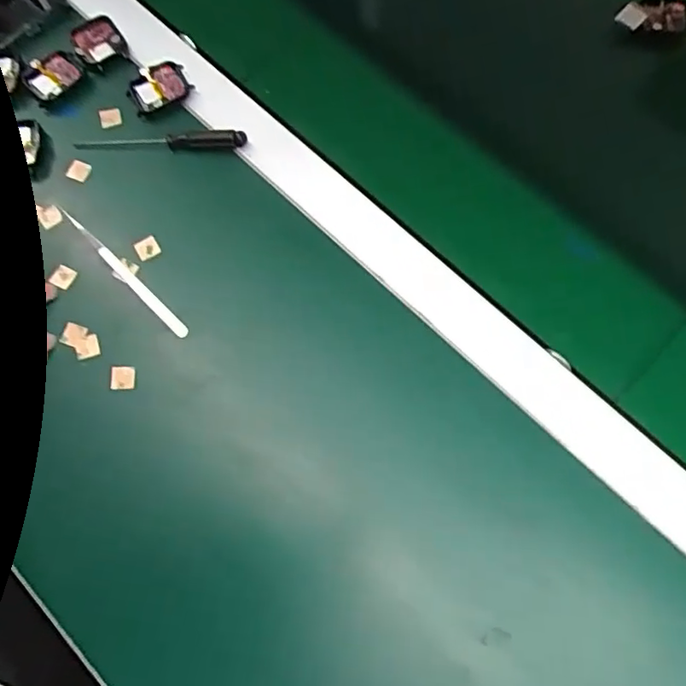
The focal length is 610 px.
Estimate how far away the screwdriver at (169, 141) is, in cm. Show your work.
Edge pixels: (77, 142), (247, 141)
Real size across the view ≈ 13.0 cm
Size in the image = √((247 - 77)² + (142 - 141)²) = 170 px
Distance from the camera = focal length · real size / size in the image = 610 · 13.0 / 170 = 46.6 cm
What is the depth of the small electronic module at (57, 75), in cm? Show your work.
Edge pixels: (29, 91), (75, 58)
Real size across the view ≈ 4.5 cm
Size in the image = √((75 - 29)² + (91 - 58)²) = 57 px
Distance from the camera = focal length · real size / size in the image = 610 · 4.5 / 57 = 48.2 cm
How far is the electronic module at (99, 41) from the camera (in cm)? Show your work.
Edge pixels: (75, 52), (121, 33)
Real size across the view ≈ 4.1 cm
Size in the image = √((121 - 75)² + (52 - 33)²) = 50 px
Distance from the camera = focal length · real size / size in the image = 610 · 4.1 / 50 = 50.0 cm
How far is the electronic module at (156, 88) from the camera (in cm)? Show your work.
Edge pixels: (128, 95), (183, 73)
Real size across the view ≈ 4.7 cm
Size in the image = √((183 - 128)² + (95 - 73)²) = 59 px
Distance from the camera = focal length · real size / size in the image = 610 · 4.7 / 59 = 48.6 cm
